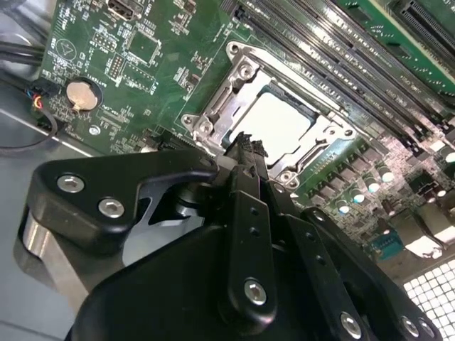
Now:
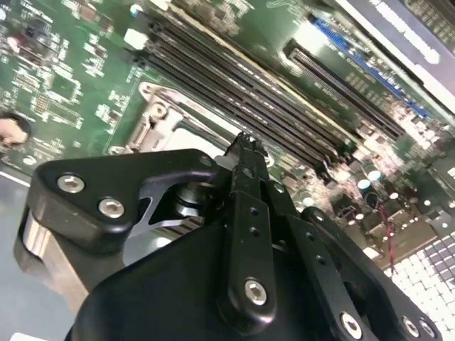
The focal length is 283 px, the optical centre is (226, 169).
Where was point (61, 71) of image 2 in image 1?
[143, 28]
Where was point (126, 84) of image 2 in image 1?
[212, 44]
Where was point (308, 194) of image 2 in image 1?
[387, 169]
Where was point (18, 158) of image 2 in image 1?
[82, 128]
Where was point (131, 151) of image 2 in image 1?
[208, 120]
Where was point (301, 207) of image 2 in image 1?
[377, 184]
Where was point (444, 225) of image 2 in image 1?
out of view
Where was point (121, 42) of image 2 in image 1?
out of view
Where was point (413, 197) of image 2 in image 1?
out of view
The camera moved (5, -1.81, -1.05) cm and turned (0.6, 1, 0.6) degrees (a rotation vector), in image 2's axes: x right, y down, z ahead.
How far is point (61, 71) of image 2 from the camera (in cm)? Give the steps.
Match in image 1: (143, 28)
Lens distortion: small
Corrected for the turn = (143, 28) rotated by (-0.6, -1, -0.6) degrees = (137, 32)
Parallax in x = 137 − 61 = 76 px
Pixels from centre = 137 − 226 = -89 px
Depth = (focal length × move right − pixels from centre × move ahead) ÷ parallax = (283 × 5 − (-89) × (-1.05)) ÷ 76 = (1415 − 93.45) ÷ 76 = 1321.55 ÷ 76 = 17.4 cm
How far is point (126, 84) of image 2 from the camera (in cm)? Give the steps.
Match in image 1: (212, 44)
Lens distortion: small
Corrected for the turn = (212, 44) rotated by (-0.6, -1, -0.6) degrees = (206, 48)
Parallax in x = 206 − 126 = 80 px
Pixels from centre = 206 − 226 = -20 px
Depth = (focal length × move right − pixels from centre × move ahead) ÷ parallax = (283 × 5 − (-20) × (-1.05)) ÷ 80 = (1415 − 21) ÷ 80 = 1394 ÷ 80 = 17.4 cm
